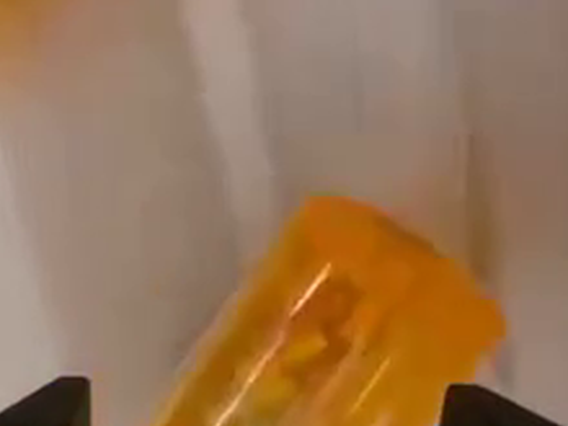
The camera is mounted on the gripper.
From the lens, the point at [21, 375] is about 18.3 cm away.
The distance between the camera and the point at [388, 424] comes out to 13.2 cm.
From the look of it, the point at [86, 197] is 16.9 cm from the camera.
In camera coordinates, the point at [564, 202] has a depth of 14.9 cm.
